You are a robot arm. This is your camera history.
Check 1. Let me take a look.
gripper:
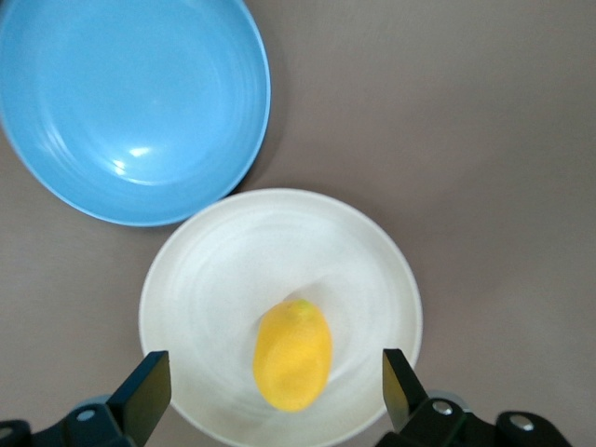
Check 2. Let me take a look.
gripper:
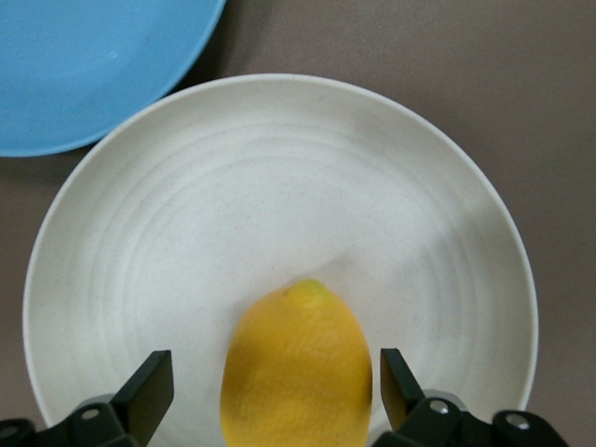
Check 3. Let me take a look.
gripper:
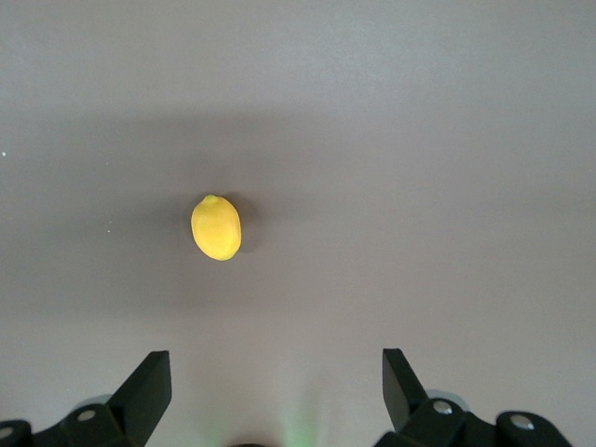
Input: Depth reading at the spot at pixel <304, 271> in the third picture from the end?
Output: ~11.3 in
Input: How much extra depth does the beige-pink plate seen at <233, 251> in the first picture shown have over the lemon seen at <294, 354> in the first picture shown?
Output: ~1.6 in
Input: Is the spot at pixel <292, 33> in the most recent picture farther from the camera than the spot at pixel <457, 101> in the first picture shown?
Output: Yes
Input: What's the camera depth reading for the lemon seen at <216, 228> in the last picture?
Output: ~18.2 in
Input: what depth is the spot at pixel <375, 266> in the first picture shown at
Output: ~11.0 in
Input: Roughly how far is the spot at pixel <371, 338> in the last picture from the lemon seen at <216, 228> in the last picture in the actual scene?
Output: ~12.4 in
